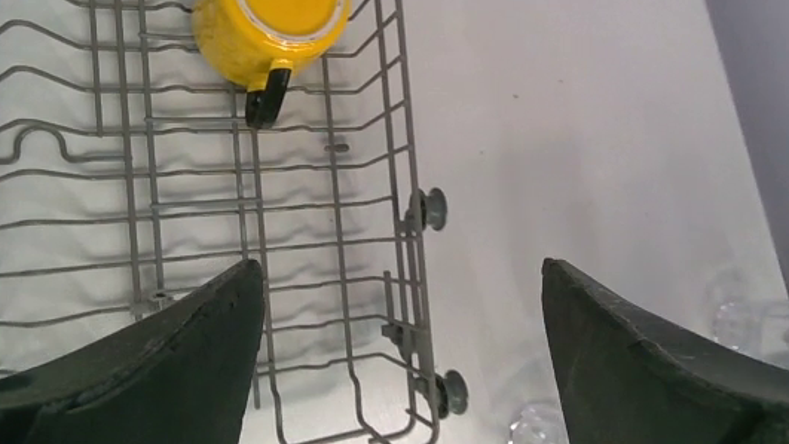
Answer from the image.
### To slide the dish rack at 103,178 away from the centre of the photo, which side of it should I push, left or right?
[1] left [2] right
[2] right

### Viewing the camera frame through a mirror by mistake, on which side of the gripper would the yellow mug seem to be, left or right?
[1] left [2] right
[2] right

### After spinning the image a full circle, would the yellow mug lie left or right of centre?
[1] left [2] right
[1] left

